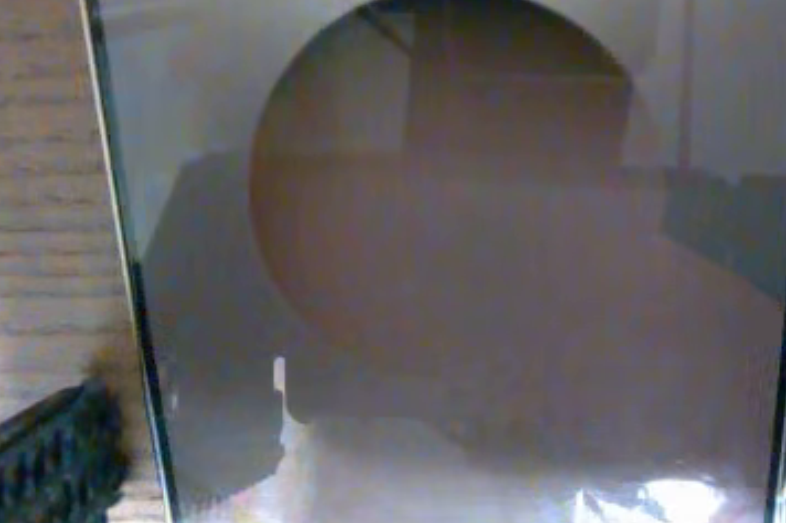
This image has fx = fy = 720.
(1) How far is the phone located at (464, 226) from the end of the gripper fingers?
Solution: 0.029 m
